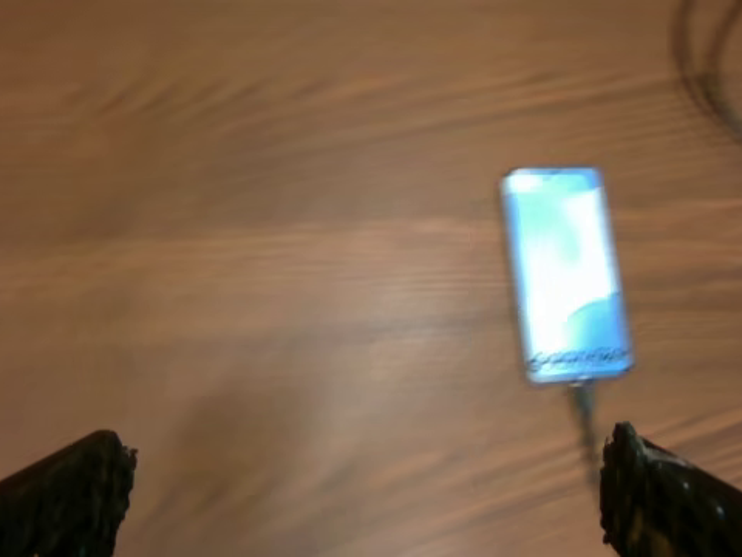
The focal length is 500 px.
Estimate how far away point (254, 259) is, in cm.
35.5
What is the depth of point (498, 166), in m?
0.394
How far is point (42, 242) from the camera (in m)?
0.341
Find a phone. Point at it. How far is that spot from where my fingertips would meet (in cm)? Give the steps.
Where the fingertips would meet: pixel (365, 457), depth ≈ 9.5 cm
Phone: pixel (560, 240), depth ≈ 38.2 cm
Ahead = object depth - fingertip depth = 38.2 - 9.5 = 28.7 cm
Right of the fingertips ≈ 14.5 cm
Down from the fingertips ≈ -6.3 cm
Total distance = √(ahead² + right² + down²) = √(28.7² + 14.5² + (-6.3)²) = 32.8 cm
